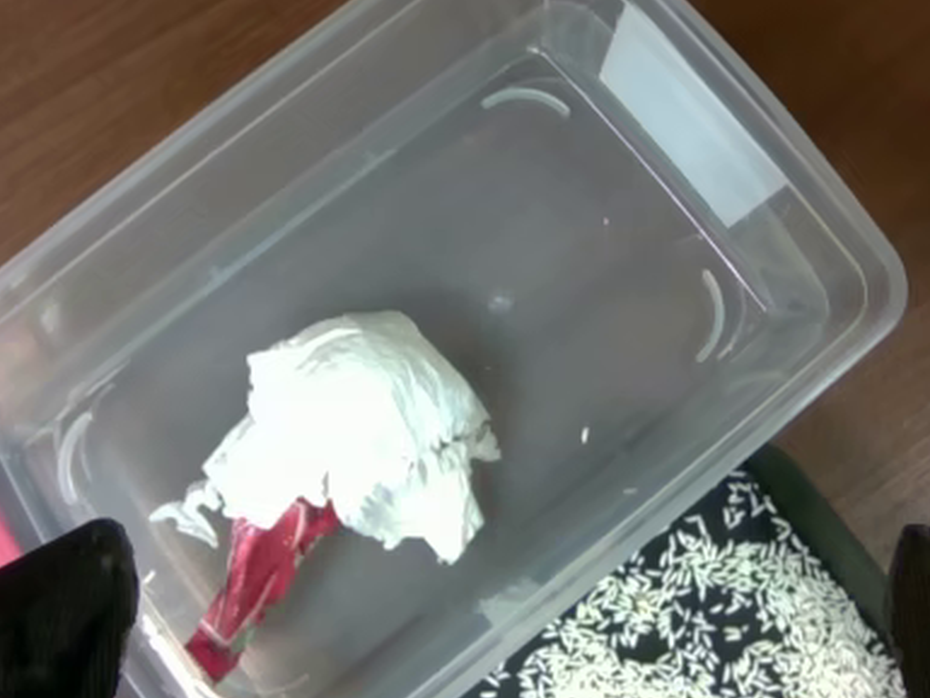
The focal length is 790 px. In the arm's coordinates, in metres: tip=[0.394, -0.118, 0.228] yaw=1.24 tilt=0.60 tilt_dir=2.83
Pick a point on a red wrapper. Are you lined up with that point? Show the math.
Red wrapper: at (271, 549)
Where the gripper would land if lowered vertically: (520, 453)
Offset right in the image ≈ -0.095 m
Offset up in the image ≈ -0.036 m
Image right, in the arm's axes = (cos(yaw), sin(yaw)) = (cos(1.24), sin(1.24)) = (0.325, 0.946)
Image up, in the arm's axes = (-sin(yaw), cos(yaw)) = (-0.946, 0.325)
Move = offset right × image right + offset up × image up = -0.095 × (0.325, 0.946) + (-0.036) × (-0.946, 0.325) = (0.003, -0.102) m
Goal = tip + move = (0.394, -0.118) + (0.003, -0.102) = (0.397, -0.220) m
Length of the move = √(0.003² + (-0.102)²) = 0.102 m
Lined up (within 0.02 m)? 0.102 ≥ 0.02, so no
